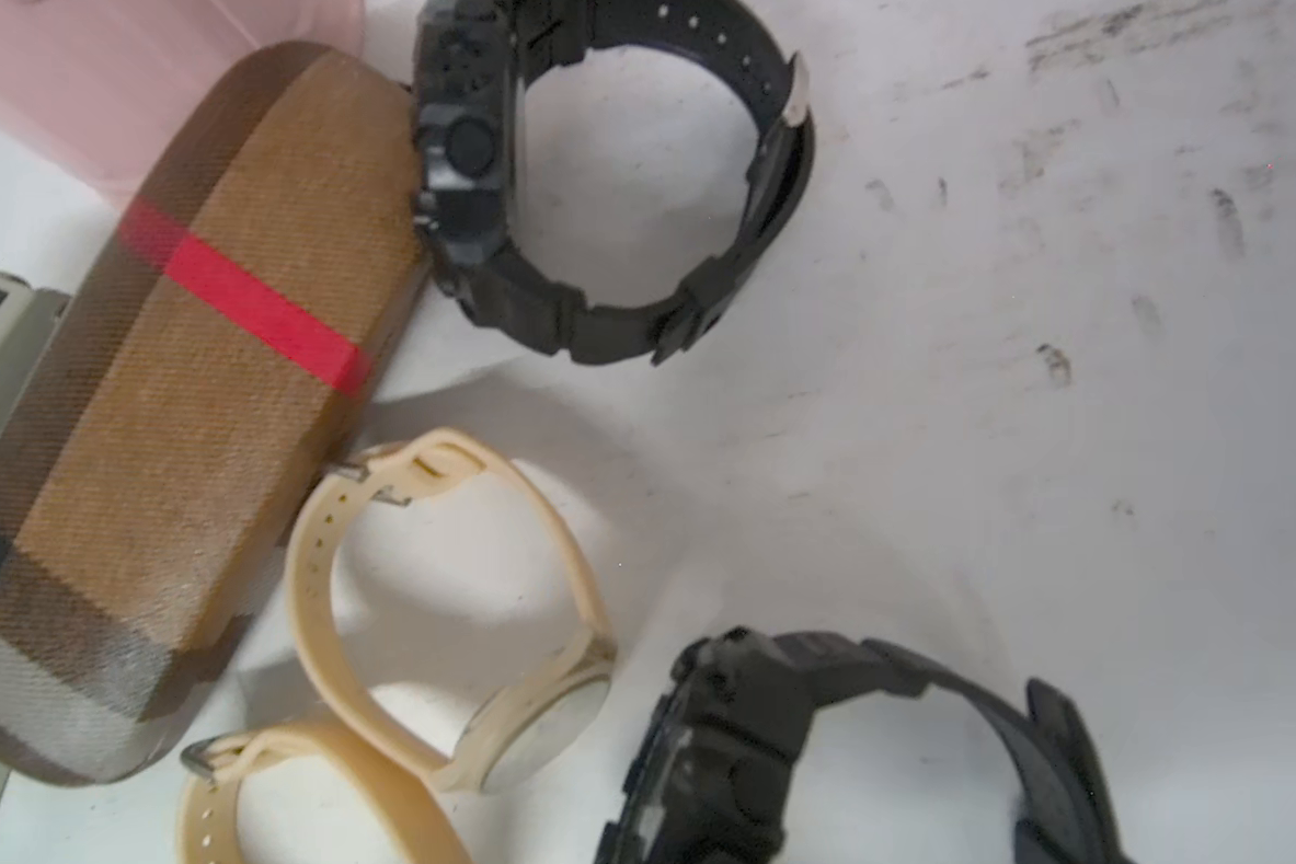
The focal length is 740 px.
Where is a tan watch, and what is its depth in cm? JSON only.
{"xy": [427, 467], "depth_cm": 16.3}
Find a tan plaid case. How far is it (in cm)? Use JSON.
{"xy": [194, 399], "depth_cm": 14.7}
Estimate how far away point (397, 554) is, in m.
0.17
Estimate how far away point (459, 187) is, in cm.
12.8
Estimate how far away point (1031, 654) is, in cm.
13.8
